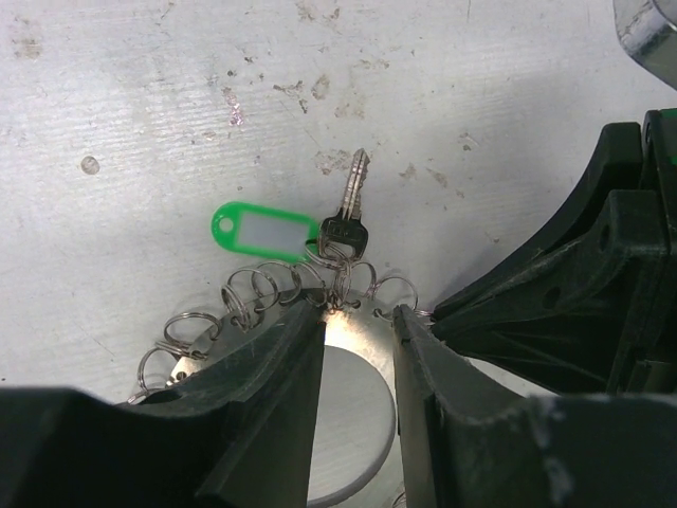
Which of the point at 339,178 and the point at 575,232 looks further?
the point at 339,178

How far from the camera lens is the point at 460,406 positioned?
2.62 inches

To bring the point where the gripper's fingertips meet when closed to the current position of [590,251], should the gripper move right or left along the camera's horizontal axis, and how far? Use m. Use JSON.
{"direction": "right", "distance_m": 0.070}

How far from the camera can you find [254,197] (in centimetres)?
20.5

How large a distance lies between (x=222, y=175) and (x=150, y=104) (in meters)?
0.039

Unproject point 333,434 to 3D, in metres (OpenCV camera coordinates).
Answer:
(-0.002, 0.091, 0.229)

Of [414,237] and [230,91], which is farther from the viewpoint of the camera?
[414,237]

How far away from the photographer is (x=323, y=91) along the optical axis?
0.204 m

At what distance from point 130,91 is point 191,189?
0.044 meters

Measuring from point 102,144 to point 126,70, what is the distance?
31 mm

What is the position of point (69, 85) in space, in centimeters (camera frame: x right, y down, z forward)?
(-10.4, -6.5, 18.4)

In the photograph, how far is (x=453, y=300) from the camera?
0.680 feet

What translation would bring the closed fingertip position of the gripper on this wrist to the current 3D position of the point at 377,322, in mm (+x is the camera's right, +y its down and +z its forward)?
(14, 15, 76)

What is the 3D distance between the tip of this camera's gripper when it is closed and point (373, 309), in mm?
76

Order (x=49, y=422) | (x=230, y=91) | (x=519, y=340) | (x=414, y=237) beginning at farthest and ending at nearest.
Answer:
1. (x=414, y=237)
2. (x=230, y=91)
3. (x=519, y=340)
4. (x=49, y=422)

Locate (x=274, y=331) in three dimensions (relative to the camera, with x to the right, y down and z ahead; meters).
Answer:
(-0.016, 0.019, 0.114)

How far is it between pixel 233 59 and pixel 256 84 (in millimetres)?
13

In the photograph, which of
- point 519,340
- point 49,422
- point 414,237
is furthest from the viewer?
point 414,237

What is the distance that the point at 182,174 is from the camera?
0.197m

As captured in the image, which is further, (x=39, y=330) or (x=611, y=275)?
(x=39, y=330)

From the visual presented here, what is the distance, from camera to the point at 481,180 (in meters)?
0.226

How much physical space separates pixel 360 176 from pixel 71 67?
0.402 feet

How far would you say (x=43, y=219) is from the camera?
0.621 feet

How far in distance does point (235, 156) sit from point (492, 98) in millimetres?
126

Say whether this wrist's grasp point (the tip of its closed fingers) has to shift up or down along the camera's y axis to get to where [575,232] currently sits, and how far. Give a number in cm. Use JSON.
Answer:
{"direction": "up", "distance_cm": 2.6}

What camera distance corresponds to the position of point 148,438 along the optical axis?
45mm

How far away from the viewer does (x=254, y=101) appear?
19.9 centimetres
